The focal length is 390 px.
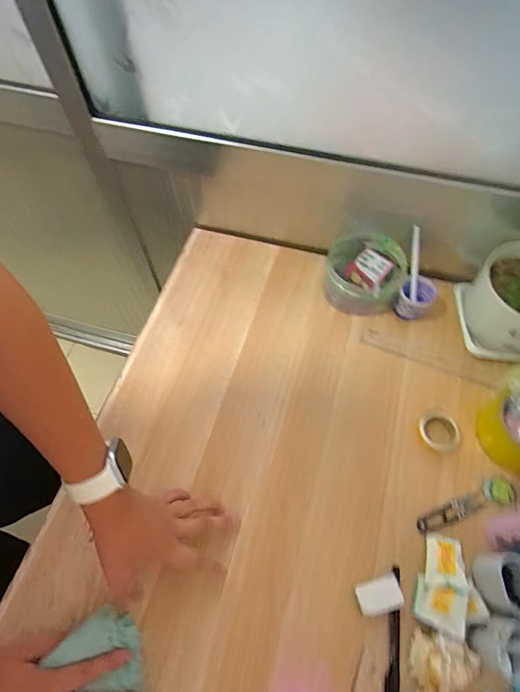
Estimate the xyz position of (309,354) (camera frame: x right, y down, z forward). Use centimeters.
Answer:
(7.4, 1.2, 58.6)

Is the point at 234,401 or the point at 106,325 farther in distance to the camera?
the point at 106,325

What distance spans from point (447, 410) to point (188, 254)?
481 mm

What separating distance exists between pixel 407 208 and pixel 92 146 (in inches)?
19.55

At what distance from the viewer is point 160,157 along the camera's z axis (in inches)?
23.94

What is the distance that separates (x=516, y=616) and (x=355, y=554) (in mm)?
161

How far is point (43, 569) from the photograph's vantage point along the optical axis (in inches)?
18.17

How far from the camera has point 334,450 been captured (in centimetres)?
51.7

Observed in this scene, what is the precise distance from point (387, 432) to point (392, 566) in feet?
0.516

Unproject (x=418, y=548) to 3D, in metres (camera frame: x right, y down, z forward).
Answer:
(0.187, 0.240, 0.463)

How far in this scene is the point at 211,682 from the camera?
409 millimetres

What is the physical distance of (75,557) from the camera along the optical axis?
0.469 m

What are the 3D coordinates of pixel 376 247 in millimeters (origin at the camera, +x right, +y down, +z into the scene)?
(188, -160, 632)

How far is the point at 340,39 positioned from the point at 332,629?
62.6 cm

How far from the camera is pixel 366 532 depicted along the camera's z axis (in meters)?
0.470

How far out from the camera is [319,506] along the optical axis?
48.8 centimetres

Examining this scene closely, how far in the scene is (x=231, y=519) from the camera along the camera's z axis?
0.469m

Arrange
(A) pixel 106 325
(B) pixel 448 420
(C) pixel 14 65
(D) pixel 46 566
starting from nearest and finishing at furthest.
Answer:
(D) pixel 46 566 < (B) pixel 448 420 < (C) pixel 14 65 < (A) pixel 106 325

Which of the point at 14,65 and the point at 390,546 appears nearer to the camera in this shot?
the point at 390,546

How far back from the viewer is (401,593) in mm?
430

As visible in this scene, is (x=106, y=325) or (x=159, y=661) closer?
(x=159, y=661)

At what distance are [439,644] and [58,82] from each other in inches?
32.41

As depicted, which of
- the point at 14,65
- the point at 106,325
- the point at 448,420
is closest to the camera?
the point at 448,420
